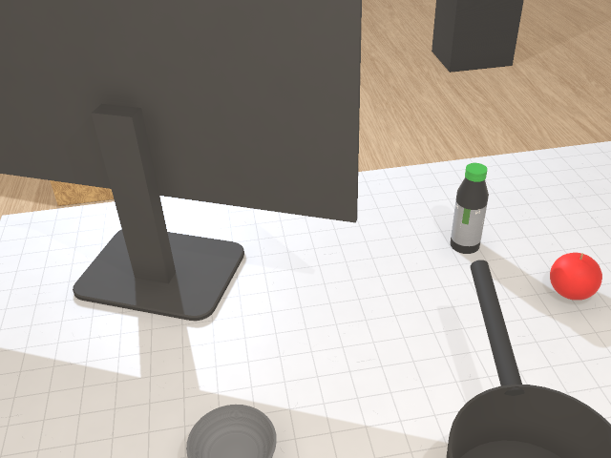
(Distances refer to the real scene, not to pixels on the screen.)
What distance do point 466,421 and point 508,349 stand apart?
92 mm

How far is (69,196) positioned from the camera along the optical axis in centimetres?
254.9

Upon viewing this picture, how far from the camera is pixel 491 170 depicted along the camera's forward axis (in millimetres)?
1158

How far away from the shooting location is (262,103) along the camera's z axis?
2.413 feet

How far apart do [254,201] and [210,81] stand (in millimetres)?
168

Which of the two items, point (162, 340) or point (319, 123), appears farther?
point (162, 340)

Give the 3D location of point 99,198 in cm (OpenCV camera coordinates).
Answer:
(-83.2, -12.2, 258.1)

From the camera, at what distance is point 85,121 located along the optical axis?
82.3 centimetres

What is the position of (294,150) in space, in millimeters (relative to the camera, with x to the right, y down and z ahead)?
(-13, -94, 762)

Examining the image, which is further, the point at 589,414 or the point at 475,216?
the point at 475,216

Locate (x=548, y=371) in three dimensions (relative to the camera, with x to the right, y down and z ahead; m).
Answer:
(0.302, 0.177, 0.793)

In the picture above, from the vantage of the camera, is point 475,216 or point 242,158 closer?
point 242,158

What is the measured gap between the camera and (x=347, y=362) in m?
0.82

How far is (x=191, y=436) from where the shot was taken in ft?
2.31

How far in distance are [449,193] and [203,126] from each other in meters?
0.50

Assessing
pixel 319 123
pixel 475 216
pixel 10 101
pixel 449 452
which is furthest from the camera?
pixel 475 216

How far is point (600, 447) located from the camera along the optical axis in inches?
25.22

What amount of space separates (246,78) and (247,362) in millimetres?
355

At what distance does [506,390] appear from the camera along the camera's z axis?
2.174 ft

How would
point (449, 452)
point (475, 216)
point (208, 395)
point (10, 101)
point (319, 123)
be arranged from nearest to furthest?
1. point (449, 452)
2. point (319, 123)
3. point (208, 395)
4. point (10, 101)
5. point (475, 216)

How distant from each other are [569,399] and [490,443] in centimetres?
11.1

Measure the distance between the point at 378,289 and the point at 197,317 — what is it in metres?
0.26

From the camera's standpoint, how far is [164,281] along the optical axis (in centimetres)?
92.9
